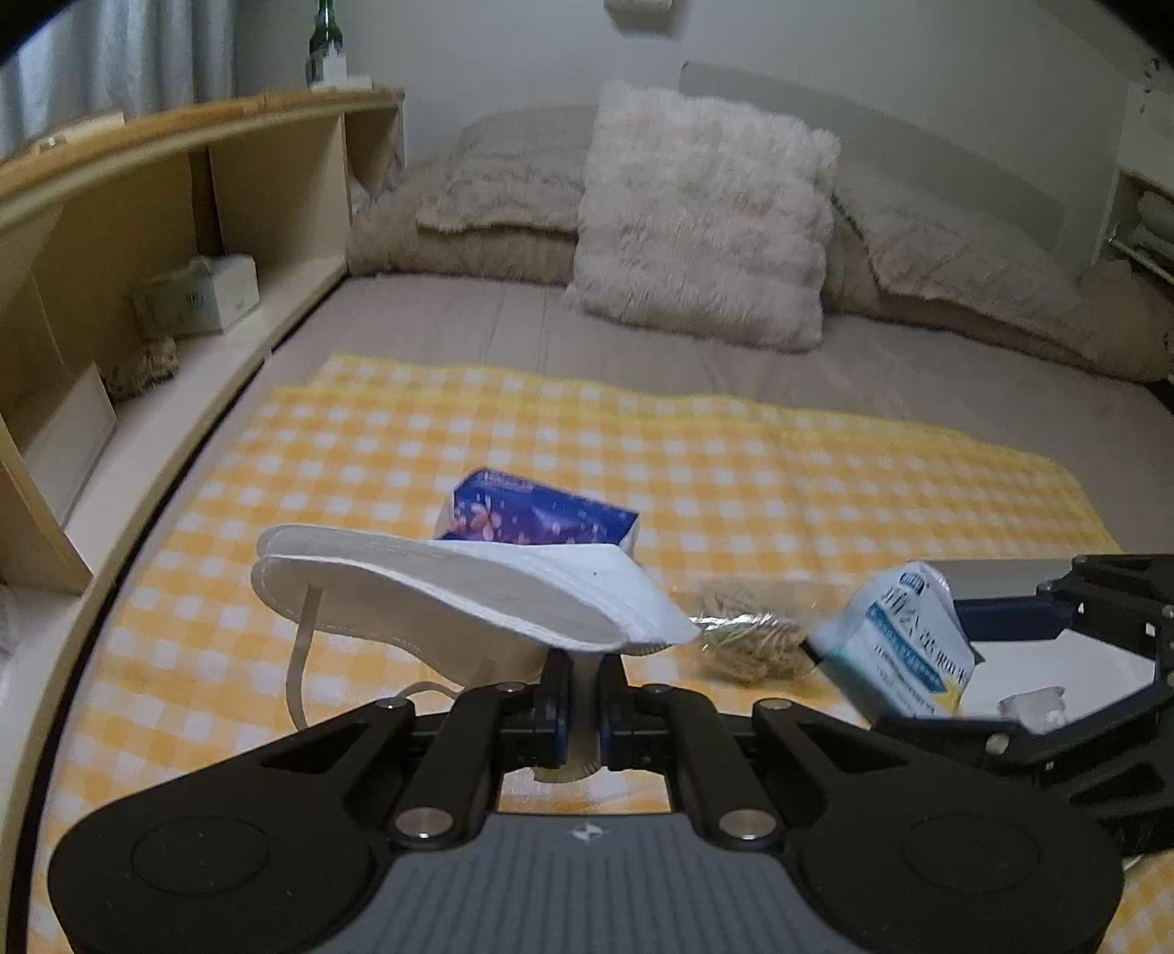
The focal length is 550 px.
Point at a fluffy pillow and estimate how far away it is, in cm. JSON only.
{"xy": [705, 221], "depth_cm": 58.8}
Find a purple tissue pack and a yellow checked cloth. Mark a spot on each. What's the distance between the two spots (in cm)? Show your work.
Purple tissue pack: at (544, 514), depth ≈ 31.5 cm
Yellow checked cloth: at (771, 470), depth ≈ 46.7 cm
Gap in the image plane ≈ 19.5 cm
Depth gap = 46.7 − 31.5 = 15.2 cm
Distance = √(gap in the image plane² + depth gap²) = √(19.5² + 15.2²) = 24.7 cm
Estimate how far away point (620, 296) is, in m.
0.650
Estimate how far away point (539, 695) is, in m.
0.102
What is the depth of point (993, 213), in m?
0.906
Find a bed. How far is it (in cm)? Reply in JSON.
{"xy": [661, 346], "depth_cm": 63.8}
